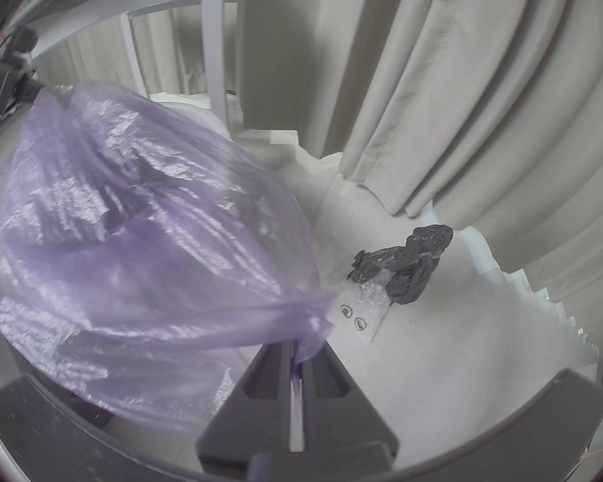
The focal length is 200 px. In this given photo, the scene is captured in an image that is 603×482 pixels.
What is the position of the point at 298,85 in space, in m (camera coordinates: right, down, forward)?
(-0.004, -0.374, 0.389)

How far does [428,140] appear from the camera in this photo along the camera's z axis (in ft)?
0.879

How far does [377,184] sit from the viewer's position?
40.8 centimetres

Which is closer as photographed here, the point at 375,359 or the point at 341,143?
the point at 375,359

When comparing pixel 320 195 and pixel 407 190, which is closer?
pixel 407 190

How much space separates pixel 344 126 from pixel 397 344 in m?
0.460

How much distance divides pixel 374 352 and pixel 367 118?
1.383 feet

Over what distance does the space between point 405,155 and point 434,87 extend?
0.428 ft

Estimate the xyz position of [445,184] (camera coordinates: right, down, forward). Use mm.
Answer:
(293, -108, 333)

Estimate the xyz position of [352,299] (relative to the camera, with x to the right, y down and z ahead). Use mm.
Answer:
(82, 94, 304)

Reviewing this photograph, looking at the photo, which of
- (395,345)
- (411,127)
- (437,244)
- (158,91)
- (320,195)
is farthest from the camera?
(158,91)

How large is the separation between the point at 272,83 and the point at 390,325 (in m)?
0.581

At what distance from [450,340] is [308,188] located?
46.7 cm

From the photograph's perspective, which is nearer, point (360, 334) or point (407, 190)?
point (360, 334)

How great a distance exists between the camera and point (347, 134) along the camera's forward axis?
16.72 inches

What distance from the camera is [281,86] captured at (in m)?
0.386

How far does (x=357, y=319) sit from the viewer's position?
29.8 centimetres

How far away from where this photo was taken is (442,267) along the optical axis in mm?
416

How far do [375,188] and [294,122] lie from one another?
0.929 ft

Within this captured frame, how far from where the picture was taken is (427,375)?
0.300 m

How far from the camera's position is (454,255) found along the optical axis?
1.447 ft

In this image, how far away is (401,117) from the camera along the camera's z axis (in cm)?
28.2

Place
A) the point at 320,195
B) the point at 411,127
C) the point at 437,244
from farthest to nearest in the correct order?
the point at 320,195, the point at 411,127, the point at 437,244
